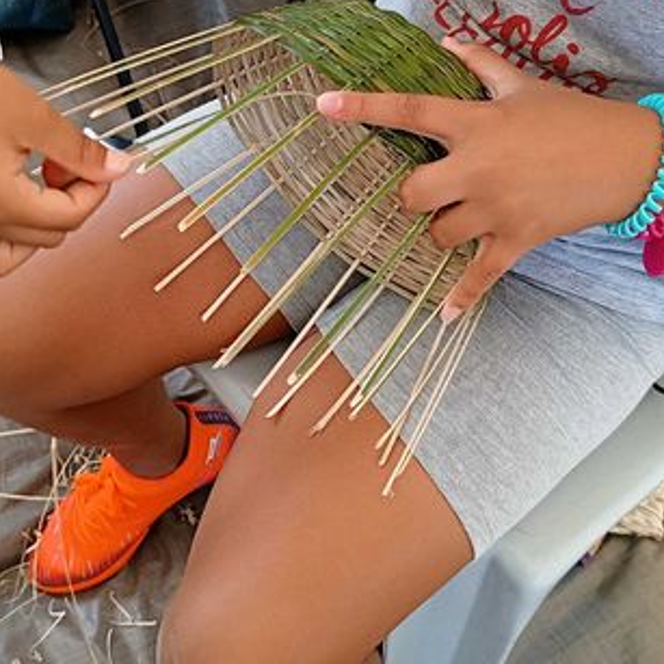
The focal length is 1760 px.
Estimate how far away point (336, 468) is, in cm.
90.6
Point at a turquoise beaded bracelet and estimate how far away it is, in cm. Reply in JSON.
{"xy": [662, 169], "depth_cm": 86.2}
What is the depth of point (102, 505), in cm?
122.0
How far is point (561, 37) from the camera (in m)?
0.96
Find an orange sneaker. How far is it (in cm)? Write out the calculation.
Pixel: (122, 509)
Edge pixels: (33, 582), (232, 418)
Size in the image = sqrt((232 - 33)^2 + (582 - 418)^2) = 258 px
Real size: about 18.1 cm
Depth = focal length * real size / size in the image = 1760 * 18.1 / 258 = 123.5 cm
